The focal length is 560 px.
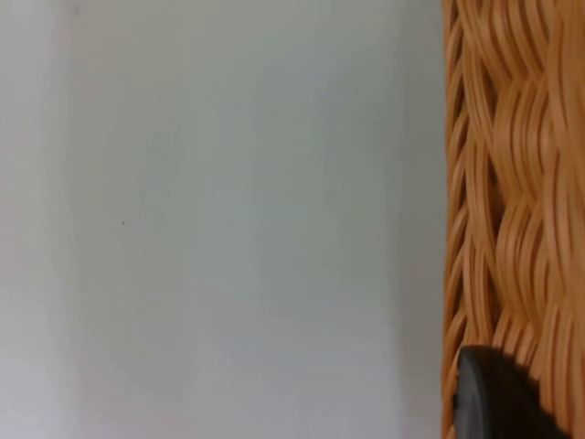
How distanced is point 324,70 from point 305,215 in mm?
81

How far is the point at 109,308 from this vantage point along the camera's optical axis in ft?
0.864

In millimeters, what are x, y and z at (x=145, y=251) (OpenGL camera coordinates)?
(-72, -11, -271)

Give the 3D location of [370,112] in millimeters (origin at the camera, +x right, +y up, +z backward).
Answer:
(42, 66, -317)

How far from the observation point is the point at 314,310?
0.970 ft

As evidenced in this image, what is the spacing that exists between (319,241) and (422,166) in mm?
78

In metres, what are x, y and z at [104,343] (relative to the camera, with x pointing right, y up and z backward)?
(-0.089, -0.053, -0.261)

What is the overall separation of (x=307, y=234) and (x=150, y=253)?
82mm

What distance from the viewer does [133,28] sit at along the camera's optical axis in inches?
10.97

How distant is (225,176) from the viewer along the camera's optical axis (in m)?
0.287

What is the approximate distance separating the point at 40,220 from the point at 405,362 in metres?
0.199

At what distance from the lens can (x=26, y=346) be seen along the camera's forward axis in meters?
0.251

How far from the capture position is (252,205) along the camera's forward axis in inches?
11.41

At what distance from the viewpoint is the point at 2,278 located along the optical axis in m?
0.250

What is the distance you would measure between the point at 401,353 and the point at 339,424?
5.1cm

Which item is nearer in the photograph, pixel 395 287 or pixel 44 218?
pixel 44 218

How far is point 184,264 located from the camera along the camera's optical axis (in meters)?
0.276

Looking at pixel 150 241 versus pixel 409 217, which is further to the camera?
pixel 409 217

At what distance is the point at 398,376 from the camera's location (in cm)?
30.8

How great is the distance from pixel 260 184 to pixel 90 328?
10.8 centimetres

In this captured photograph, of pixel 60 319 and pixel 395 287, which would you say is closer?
pixel 60 319
